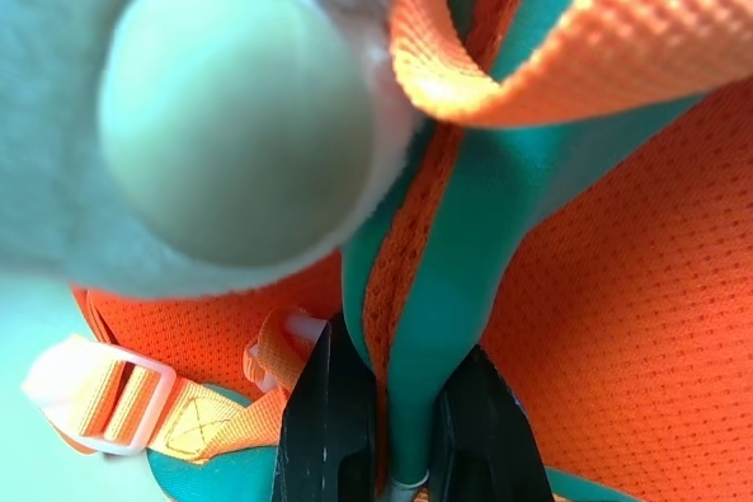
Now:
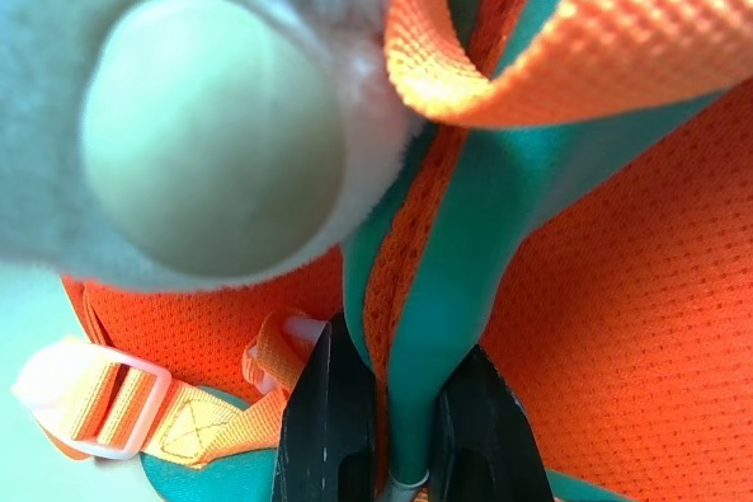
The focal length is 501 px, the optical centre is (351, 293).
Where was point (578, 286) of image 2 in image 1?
[574, 283]
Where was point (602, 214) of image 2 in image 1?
[598, 212]
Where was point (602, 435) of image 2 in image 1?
[598, 430]
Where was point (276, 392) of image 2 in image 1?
[276, 390]
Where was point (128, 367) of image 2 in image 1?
[133, 365]
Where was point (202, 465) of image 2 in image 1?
[204, 461]
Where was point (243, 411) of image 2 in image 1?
[244, 408]
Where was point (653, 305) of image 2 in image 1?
[648, 302]
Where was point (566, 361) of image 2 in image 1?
[564, 357]
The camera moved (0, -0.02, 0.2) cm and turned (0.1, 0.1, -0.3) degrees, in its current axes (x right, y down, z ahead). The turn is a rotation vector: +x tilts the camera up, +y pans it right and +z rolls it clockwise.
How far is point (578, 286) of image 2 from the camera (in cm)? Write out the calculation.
Same point in image 1: (574, 283)
Lens distortion: small
Corrected for the turn = (574, 283) rotated by (-0.1, -0.1, 0.3) degrees = (573, 285)
Parallax in x = 573 - 578 = -5 px, too small to triangulate
Depth ≈ 11.1 cm
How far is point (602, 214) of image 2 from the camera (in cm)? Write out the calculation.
Same point in image 1: (598, 212)
Lens distortion: small
Corrected for the turn = (598, 212) rotated by (-0.1, -0.1, 0.3) degrees = (597, 214)
Parallax in x = 597 - 602 = -5 px, too small to triangulate
Depth ≈ 10.7 cm
